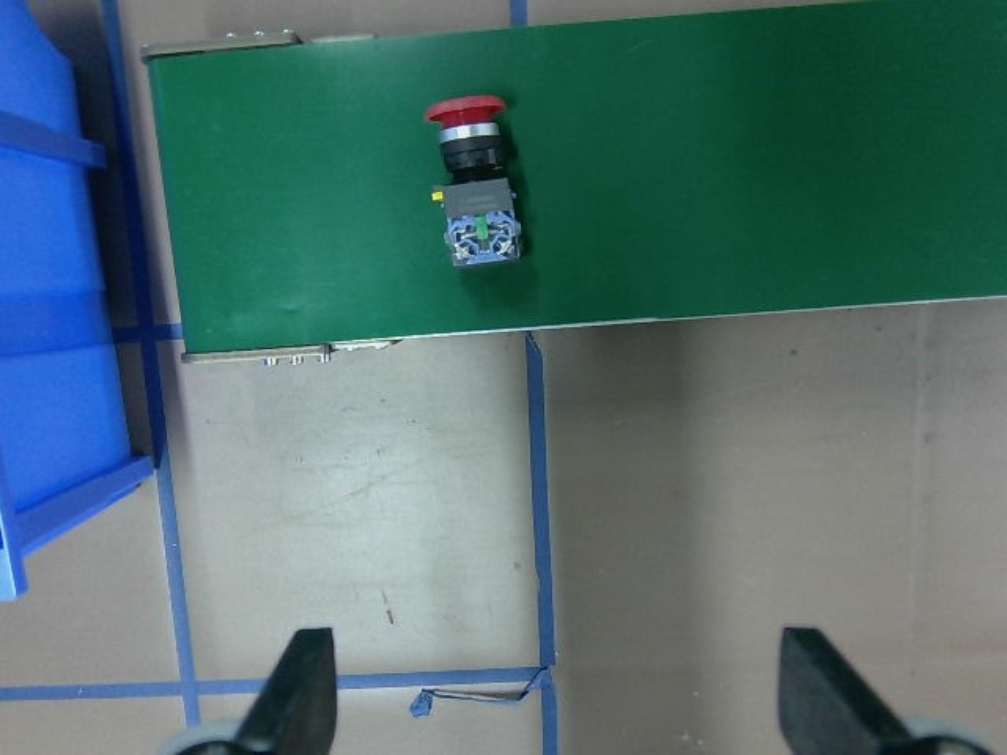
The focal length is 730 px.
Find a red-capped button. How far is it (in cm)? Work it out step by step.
Location: (477, 109)
Edges: (425, 117), (504, 104)
Size in the image = √((504 - 425)² + (117 - 104)²) = 80 px
Actual size ≈ 4.0 cm
Depth = focal length · actual size / size in the image = 730 · 4.0 / 80 = 36.5 cm
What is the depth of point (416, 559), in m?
0.476
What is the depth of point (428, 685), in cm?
48.6
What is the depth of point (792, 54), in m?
0.366
